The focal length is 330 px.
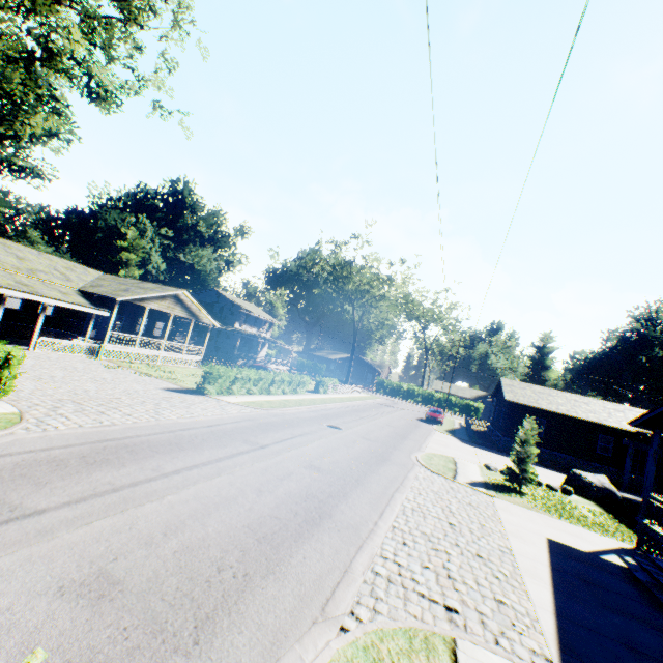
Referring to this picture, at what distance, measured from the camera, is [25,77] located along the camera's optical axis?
1186 centimetres

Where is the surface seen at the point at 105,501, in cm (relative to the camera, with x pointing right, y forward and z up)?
(-465, 681, -350)

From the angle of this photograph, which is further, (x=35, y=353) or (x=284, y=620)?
(x=35, y=353)

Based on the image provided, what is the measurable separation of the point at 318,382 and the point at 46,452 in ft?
96.9

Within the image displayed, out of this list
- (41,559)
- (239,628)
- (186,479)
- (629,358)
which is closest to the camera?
(239,628)

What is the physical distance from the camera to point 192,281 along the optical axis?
218ft

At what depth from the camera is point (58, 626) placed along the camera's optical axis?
4.06 m

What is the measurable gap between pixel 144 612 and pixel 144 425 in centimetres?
863

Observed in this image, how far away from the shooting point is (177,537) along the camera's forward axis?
20.6ft

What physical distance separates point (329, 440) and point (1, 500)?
12.5 m

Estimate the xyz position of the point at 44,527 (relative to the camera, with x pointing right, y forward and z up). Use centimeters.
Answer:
(-490, 565, -334)

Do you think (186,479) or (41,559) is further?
(186,479)

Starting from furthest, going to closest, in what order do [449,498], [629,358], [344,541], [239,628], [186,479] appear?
[629,358]
[449,498]
[186,479]
[344,541]
[239,628]

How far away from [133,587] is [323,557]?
11.4 ft

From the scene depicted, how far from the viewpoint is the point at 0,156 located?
135ft

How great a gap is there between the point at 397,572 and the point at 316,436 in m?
10.3

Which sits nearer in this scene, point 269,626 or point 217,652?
point 217,652

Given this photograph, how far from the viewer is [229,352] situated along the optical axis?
48.7 meters

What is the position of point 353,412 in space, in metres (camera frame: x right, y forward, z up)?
(1.97, 29.28, -7.18)

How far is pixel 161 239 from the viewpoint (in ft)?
185

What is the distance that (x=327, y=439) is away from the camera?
16938mm

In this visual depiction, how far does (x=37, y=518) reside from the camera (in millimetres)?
5840

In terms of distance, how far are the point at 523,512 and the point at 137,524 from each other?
13.8 meters
